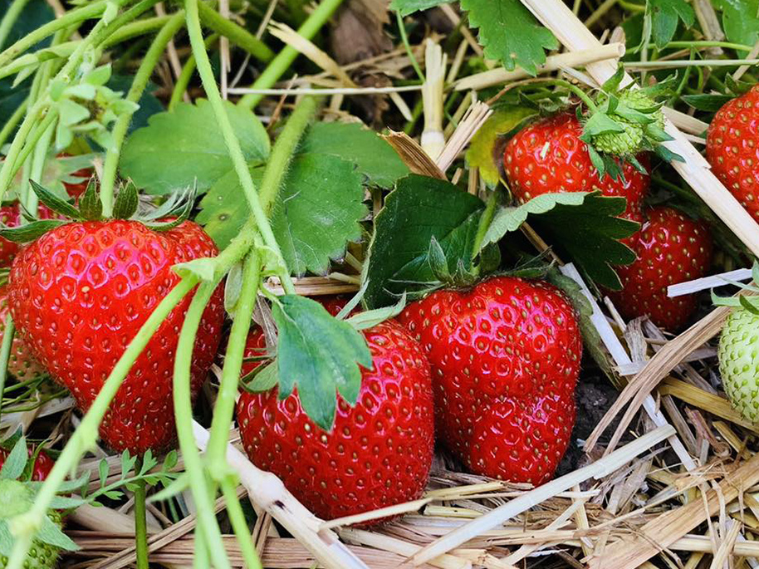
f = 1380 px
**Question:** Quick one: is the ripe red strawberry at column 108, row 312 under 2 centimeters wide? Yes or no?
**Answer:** no

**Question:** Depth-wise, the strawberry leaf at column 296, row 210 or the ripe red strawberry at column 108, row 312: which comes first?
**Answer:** the ripe red strawberry

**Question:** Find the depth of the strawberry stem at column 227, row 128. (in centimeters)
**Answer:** 22.0 centimeters

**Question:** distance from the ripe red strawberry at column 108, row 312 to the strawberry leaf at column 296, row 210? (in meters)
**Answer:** 0.055 meters

